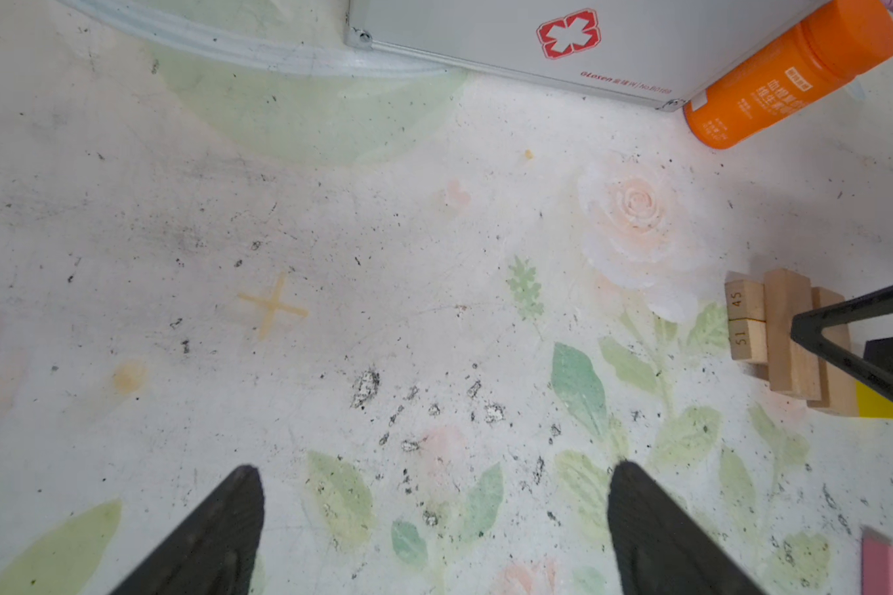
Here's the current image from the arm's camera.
Sideways distance, fingertips to the orange bottle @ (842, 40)?
right 23.4 cm
Moving forward 10 cm along where it's aimed, does the hand stay short of the orange bottle?
yes
